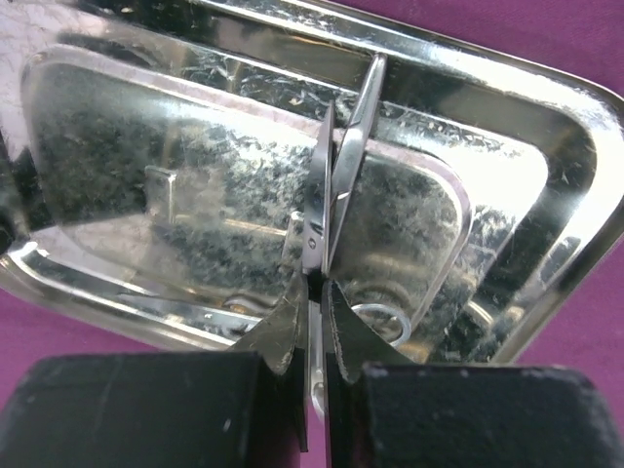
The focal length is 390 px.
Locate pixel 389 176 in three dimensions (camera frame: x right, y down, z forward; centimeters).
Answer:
(2.3, -2.1, 12.9)

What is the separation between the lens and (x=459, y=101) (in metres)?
0.111

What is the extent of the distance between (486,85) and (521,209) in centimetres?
4.2

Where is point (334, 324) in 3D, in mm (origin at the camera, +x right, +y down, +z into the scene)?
(4, 21, 96)

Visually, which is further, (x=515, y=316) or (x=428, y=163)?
(x=515, y=316)

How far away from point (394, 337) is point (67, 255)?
15.8cm

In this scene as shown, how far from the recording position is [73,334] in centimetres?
21.8

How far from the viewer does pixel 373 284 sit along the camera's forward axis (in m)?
0.155

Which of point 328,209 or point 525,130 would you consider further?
point 328,209

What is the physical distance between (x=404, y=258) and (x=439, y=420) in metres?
0.117

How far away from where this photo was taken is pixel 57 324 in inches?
8.52

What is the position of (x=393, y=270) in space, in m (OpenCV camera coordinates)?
(0.029, 0.012, 0.149)

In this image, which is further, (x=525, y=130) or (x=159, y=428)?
(x=525, y=130)

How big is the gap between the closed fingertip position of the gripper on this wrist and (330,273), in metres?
0.009

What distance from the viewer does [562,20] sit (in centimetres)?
9.8

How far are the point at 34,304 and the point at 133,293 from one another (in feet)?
0.212

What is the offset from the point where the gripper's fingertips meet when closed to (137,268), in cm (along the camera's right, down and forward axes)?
(-8.3, -0.5, 2.8)

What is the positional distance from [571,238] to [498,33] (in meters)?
0.070

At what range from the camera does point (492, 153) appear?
11.7 cm

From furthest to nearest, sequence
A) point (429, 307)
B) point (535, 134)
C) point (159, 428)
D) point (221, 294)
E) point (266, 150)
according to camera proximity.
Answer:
point (221, 294) > point (429, 307) > point (266, 150) > point (535, 134) > point (159, 428)

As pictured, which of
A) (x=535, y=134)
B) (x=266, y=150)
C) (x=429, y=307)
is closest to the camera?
(x=535, y=134)

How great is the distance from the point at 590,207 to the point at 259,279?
0.123m

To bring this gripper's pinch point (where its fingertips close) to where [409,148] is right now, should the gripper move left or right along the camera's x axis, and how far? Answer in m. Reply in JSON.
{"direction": "right", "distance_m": 0.030}

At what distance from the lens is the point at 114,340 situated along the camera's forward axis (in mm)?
213

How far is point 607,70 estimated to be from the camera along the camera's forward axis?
101mm

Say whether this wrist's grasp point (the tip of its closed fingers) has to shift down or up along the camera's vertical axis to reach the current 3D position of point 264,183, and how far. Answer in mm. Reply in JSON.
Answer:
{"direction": "up", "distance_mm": 38}

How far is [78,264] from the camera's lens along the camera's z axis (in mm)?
184
